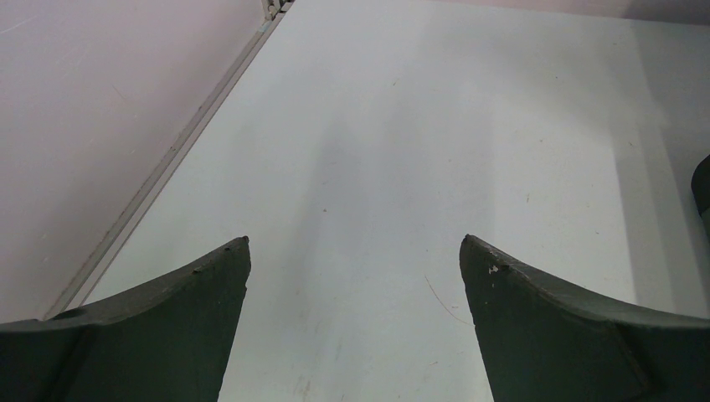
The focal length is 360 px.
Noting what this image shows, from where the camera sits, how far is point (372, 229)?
27.4 cm

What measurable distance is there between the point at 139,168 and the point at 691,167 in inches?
19.64

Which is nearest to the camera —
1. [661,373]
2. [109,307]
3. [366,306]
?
[661,373]

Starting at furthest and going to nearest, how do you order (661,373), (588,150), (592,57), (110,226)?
(592,57), (110,226), (588,150), (661,373)

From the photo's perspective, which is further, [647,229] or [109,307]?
[647,229]

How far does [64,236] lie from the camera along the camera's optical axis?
29.9cm

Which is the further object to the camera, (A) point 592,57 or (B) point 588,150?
(A) point 592,57

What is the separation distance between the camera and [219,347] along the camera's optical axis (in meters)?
0.117

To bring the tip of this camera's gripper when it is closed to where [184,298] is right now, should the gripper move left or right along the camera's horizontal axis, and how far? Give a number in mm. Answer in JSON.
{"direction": "left", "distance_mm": 43}

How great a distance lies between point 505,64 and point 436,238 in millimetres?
225

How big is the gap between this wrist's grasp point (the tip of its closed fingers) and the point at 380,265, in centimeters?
11.3

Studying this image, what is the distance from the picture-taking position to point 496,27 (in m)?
0.414

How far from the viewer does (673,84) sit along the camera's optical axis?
0.348 meters

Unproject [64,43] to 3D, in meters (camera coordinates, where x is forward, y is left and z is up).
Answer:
(0.268, 0.221, 0.119)

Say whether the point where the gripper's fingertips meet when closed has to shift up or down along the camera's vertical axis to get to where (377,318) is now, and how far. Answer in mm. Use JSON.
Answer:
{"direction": "down", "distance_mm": 58}

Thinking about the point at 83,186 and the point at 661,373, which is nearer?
the point at 661,373

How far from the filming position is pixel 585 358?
0.221ft

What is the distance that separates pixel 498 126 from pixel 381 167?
0.117 metres

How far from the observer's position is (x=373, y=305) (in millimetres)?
242

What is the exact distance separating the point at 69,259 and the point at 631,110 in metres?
0.520

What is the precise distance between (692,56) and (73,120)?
0.587 metres

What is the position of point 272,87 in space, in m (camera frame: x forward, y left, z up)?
(0.374, 0.089, 0.118)

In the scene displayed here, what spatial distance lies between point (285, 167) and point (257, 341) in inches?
5.66

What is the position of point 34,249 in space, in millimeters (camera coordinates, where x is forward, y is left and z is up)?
(279, 253, -37)

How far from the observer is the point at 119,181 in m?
0.341

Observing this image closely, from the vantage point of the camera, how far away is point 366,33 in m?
0.419

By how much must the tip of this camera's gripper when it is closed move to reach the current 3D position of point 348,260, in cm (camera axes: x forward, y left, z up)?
(11.2, 0.5, -2.3)
